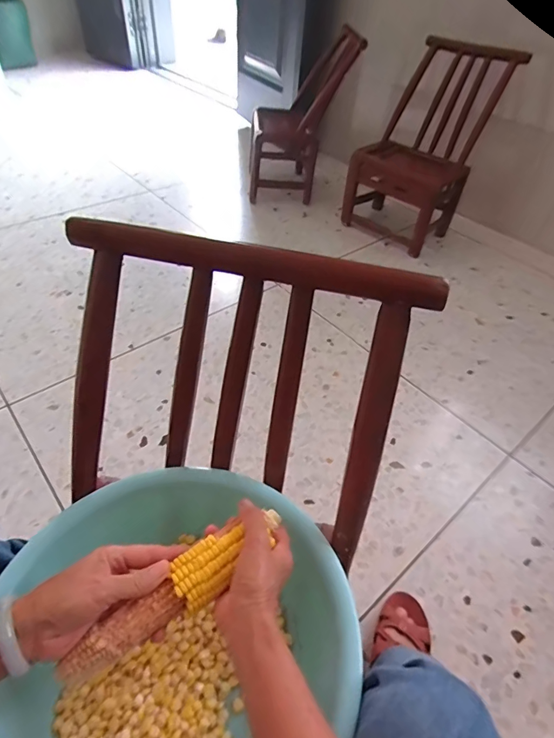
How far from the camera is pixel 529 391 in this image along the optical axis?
1163 millimetres

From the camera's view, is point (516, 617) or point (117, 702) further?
point (516, 617)

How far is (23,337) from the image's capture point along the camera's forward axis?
1214mm

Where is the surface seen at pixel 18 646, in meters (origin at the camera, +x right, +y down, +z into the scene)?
(-0.202, 0.217, 0.323)

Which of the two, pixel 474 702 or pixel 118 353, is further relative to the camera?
pixel 118 353

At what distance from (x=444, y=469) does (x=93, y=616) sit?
844mm

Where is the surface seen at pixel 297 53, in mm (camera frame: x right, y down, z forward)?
(95, -1454, 1887)

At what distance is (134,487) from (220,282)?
0.469 metres

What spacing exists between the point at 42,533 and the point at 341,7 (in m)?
2.300

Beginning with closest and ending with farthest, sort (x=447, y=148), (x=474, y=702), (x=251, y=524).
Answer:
1. (x=474, y=702)
2. (x=251, y=524)
3. (x=447, y=148)

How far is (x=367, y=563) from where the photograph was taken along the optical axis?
83.9cm

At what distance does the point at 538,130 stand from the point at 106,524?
7.221ft

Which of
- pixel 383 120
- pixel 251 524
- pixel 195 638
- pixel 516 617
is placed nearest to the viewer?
pixel 251 524

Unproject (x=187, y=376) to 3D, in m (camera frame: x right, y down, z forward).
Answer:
(-0.109, 0.009, 0.501)

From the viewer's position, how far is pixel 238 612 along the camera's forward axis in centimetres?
35.2

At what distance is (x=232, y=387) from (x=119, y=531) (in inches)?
8.75

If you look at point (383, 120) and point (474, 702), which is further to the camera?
point (383, 120)

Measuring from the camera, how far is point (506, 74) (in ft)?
4.689

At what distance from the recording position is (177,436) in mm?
535

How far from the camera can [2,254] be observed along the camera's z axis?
146.6 centimetres

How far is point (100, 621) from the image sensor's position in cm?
36.6

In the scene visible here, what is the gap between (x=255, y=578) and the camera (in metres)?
0.363

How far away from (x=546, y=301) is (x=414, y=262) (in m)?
0.481
